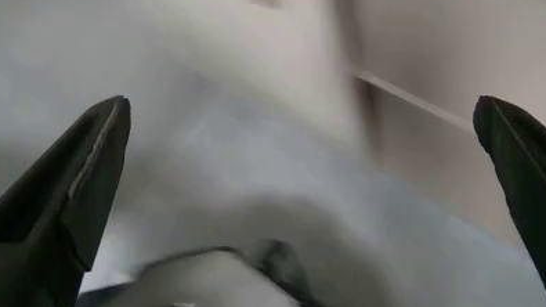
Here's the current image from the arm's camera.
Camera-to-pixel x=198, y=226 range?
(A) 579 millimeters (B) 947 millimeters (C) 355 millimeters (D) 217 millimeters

(B)

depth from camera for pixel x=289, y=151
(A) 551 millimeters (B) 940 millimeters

(B)

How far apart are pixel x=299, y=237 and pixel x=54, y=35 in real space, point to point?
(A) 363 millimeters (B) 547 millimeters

(B)

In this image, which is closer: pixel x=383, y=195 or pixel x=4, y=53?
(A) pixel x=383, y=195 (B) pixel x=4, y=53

(B)

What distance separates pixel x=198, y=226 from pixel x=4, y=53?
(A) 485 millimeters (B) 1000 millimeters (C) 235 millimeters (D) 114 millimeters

(A)

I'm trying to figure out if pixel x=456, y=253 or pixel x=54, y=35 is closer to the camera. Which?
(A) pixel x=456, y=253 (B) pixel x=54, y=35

(B)

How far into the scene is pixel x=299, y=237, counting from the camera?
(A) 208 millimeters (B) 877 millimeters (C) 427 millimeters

(B)

